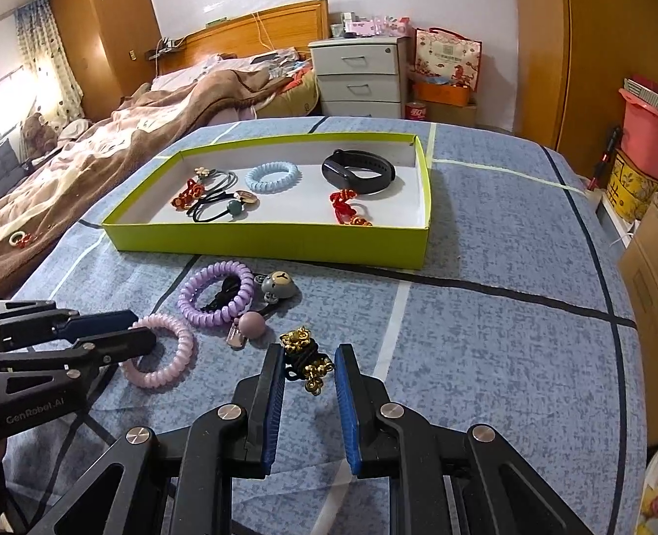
Is it the spot at pixel column 544, row 421 or the spot at pixel column 529, row 287 that's closer to the camera?
Answer:
The spot at pixel column 544, row 421.
What distance is there between the spot at pixel column 143, row 205 and the spot at pixel column 284, row 520?
Answer:
About 30.9 centimetres.
the depth at the spot at pixel column 200, row 436?
Answer:
About 6.2 centimetres.
